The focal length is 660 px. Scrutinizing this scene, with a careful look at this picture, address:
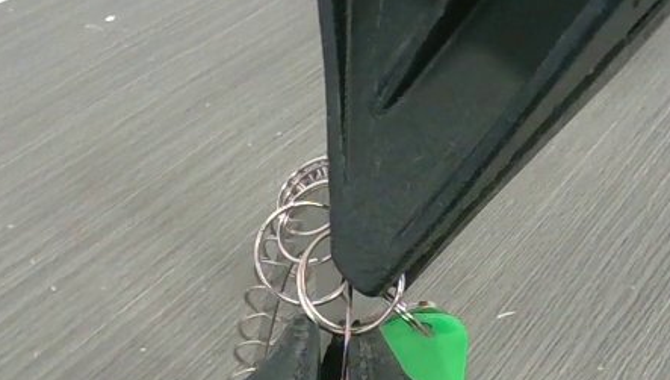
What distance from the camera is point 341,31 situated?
126mm

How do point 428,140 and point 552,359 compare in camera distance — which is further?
point 552,359

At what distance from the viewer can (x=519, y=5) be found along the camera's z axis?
0.354 ft

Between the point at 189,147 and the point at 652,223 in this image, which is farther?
the point at 189,147

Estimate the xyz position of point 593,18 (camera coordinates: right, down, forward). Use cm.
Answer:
(3.8, -2.5, 9.9)

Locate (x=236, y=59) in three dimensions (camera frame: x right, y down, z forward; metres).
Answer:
(-0.075, -0.098, 0.514)

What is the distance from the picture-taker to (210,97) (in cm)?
47.7

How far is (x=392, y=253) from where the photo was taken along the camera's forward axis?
12.6 centimetres

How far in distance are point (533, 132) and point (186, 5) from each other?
1.681 ft

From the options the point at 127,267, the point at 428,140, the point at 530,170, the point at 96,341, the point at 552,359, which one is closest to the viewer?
the point at 428,140

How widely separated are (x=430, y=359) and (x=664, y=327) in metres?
0.223

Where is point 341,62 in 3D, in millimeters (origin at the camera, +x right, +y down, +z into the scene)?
(1, -24, 127)

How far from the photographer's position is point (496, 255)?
1.167ft

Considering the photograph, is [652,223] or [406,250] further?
[652,223]

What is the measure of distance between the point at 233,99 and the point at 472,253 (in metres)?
0.214

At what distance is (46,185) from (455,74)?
363 mm

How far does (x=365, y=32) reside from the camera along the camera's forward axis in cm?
12.5

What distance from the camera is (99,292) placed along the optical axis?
34.9 cm

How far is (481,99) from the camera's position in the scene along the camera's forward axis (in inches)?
4.44

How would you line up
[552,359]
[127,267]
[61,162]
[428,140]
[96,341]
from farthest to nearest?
[61,162]
[127,267]
[96,341]
[552,359]
[428,140]

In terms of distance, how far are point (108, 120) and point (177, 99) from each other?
0.051 m

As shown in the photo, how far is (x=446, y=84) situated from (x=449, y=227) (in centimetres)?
2.8

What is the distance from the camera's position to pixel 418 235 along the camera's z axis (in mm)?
123
